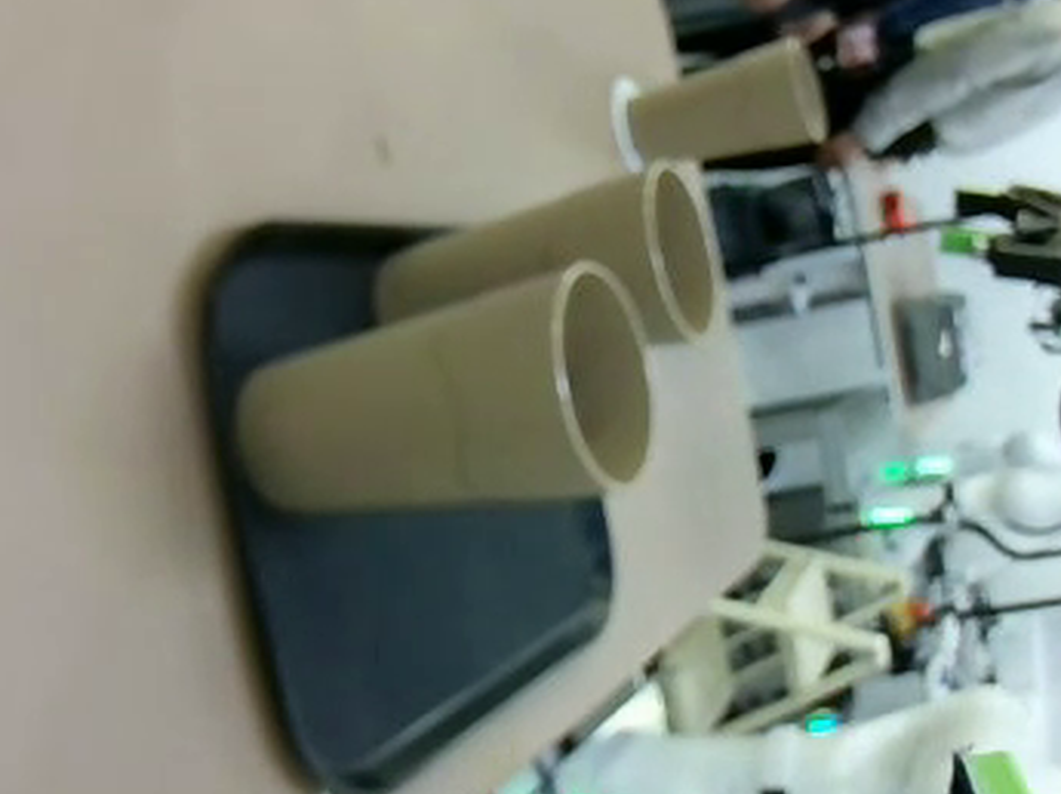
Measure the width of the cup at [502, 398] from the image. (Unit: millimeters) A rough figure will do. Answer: approx. 73 mm
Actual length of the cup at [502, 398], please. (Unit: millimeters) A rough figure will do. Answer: approx. 170 mm
